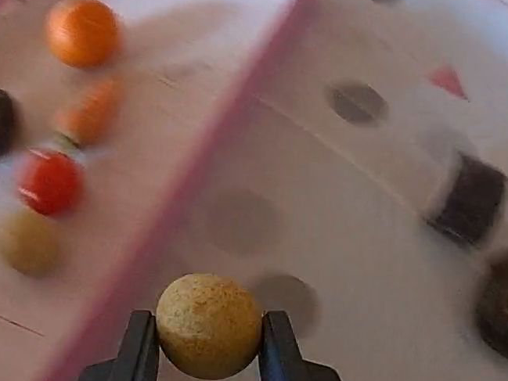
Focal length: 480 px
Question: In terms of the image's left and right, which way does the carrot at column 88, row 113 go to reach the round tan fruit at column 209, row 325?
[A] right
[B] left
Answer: [A] right

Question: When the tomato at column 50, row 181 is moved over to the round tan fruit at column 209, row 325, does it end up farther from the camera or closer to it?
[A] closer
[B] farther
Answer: [A] closer

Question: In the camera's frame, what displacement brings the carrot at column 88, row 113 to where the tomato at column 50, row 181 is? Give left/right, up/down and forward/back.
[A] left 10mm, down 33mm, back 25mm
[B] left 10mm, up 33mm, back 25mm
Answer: [A] left 10mm, down 33mm, back 25mm

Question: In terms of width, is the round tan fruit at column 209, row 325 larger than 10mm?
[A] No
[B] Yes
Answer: [B] Yes

